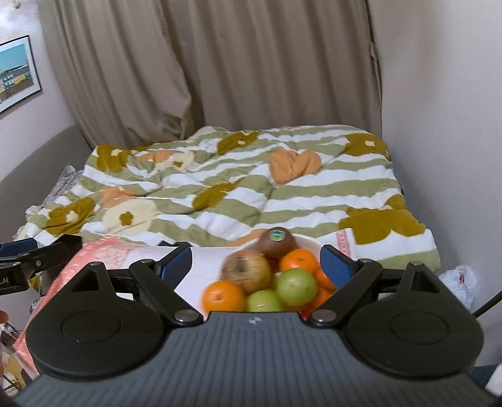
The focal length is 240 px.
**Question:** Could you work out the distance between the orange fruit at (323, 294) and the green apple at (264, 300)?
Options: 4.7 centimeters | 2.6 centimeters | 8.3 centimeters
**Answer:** 8.3 centimeters

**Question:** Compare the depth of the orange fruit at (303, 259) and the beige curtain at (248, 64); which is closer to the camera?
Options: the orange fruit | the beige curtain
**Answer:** the orange fruit

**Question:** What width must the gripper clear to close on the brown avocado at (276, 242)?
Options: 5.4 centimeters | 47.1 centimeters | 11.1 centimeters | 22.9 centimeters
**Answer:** 5.4 centimeters

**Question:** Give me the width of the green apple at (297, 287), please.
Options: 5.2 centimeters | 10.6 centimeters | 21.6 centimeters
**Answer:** 5.2 centimeters

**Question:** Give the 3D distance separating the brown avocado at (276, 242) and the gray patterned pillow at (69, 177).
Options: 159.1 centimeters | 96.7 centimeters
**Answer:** 159.1 centimeters

